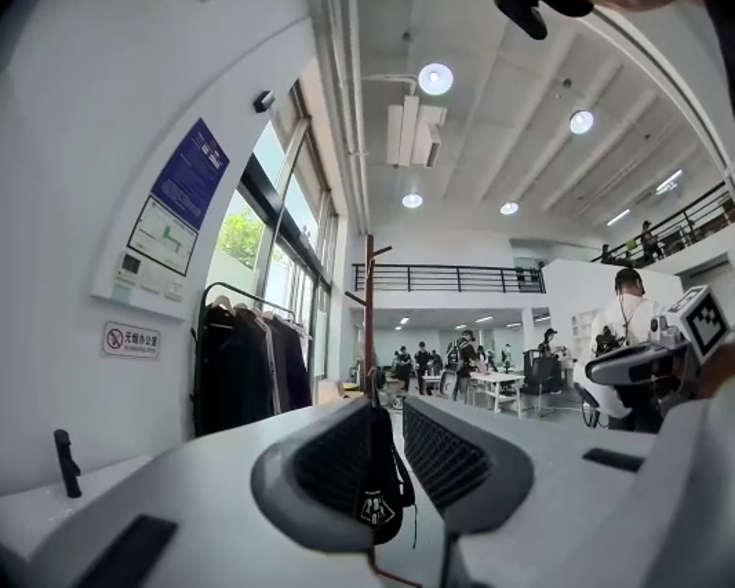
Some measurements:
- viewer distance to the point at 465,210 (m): 5.97
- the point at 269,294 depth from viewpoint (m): 2.13
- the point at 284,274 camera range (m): 2.50
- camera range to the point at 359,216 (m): 5.60
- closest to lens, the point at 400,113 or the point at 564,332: point at 400,113
